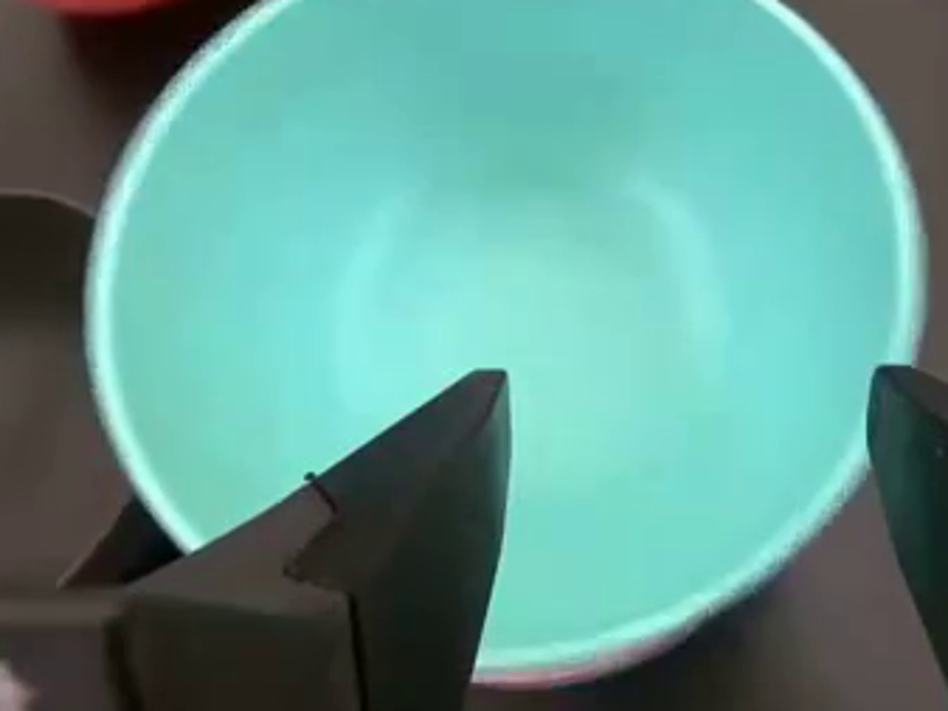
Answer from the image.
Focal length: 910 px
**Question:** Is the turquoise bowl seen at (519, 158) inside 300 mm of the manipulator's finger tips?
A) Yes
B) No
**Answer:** A

